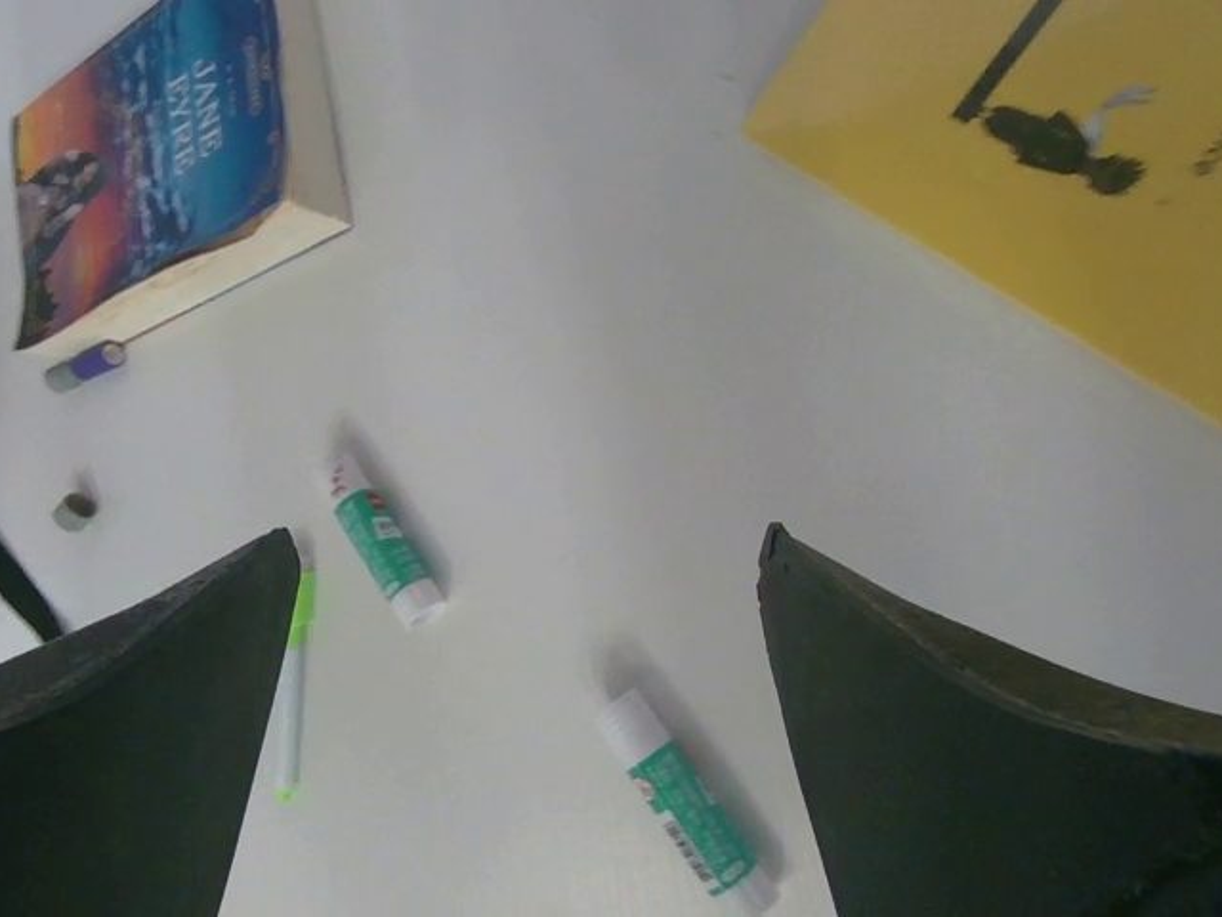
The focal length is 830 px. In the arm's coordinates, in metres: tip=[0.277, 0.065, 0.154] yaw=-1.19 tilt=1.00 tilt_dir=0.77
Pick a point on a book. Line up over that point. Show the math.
Book: pixel (180, 190)
Where the gripper would land: (752, 509)
Error right in the picture ≈ -0.260 m
Error up in the picture ≈ 0.142 m
Picture right, in the arm's axes = (cos(yaw), sin(yaw)) = (cos(-1.19), sin(-1.19)) = (0.372, -0.928)
Picture up, in the arm's axes = (-sin(yaw), cos(yaw)) = (0.928, 0.372)
Move = error right × picture right + error up × picture up = -0.260 × (0.372, -0.928) + 0.142 × (0.928, 0.372) = (0.035, 0.294) m
Goal = tip + move = (0.277, 0.065) + (0.035, 0.294) = (0.312, 0.359) m
Distance to move = √(0.035² + 0.294²) = 0.296 m
Already lined up (within 0.02 m)? 0.296 ≥ 0.02, so no
